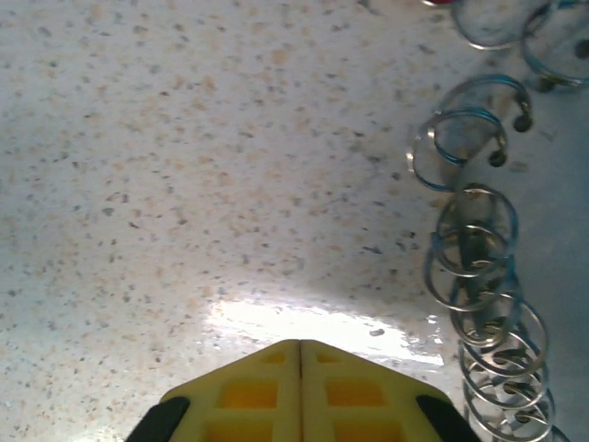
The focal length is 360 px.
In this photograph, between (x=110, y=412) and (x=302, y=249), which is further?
(x=110, y=412)

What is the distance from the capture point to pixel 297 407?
2.45 inches

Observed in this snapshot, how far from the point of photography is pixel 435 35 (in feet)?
0.30

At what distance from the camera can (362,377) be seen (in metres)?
0.07

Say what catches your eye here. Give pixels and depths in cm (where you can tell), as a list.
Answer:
- keyring [479,277]
- tabletop [185,138]: 11.8 cm

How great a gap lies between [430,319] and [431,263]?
0.058 feet

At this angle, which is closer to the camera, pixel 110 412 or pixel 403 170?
pixel 403 170

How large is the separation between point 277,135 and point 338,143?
0.02 metres

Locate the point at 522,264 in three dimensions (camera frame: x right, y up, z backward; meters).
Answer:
(0.061, -0.011, -0.097)

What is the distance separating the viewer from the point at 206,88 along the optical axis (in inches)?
4.41

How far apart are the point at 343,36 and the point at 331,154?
0.03m

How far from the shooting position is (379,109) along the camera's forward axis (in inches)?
3.89

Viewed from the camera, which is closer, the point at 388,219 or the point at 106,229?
the point at 388,219

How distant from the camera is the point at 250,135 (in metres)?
0.11

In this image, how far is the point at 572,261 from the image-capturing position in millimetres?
93

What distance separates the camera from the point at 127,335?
144mm

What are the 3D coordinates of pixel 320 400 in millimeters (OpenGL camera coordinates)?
(4, -31, -63)

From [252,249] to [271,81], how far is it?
5.2cm
